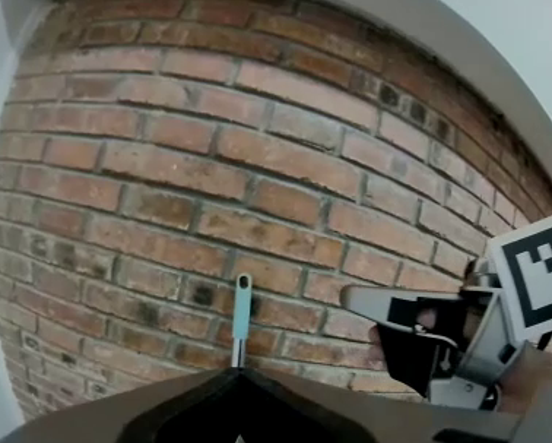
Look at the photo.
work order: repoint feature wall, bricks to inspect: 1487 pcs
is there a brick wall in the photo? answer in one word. yes
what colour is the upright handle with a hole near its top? light blue
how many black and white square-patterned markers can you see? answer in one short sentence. there is one marker, partly cut off at the right edge.
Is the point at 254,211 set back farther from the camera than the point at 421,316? yes
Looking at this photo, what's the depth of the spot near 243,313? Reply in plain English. About 32.7cm from the camera.
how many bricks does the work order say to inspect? 1487 pcs
